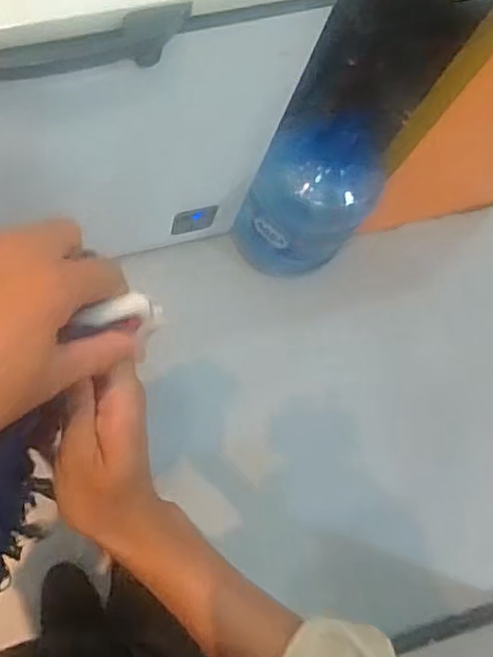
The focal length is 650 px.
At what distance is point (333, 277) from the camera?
164.9 cm

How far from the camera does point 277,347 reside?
65.45 inches

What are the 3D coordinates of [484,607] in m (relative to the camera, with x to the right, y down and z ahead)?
(0.464, 0.548, 1.528)

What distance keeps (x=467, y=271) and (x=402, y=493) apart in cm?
55.2

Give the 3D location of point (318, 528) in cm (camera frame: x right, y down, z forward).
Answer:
(15.4, 45.6, 167.3)

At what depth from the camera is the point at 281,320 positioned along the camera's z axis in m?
1.656

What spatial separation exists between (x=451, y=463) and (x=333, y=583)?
1.209ft

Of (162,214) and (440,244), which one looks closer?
(162,214)

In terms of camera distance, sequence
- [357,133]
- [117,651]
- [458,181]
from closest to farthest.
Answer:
[117,651] < [357,133] < [458,181]

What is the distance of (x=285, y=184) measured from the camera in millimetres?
1438

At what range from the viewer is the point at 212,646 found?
39.5cm

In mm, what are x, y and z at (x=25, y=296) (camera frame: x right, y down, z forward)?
(-88, -13, 249)

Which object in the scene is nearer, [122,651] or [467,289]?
[122,651]

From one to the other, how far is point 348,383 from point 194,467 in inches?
16.53

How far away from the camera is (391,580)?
156.9cm

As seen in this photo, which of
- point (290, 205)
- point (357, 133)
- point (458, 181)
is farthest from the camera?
point (458, 181)

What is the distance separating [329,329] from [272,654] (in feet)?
4.229

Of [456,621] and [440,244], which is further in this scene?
[440,244]

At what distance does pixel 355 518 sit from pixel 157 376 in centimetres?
57.3

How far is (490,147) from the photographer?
5.967ft

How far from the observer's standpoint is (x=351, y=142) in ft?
4.342

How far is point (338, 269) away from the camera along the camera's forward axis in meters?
1.656

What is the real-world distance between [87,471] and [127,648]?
255mm
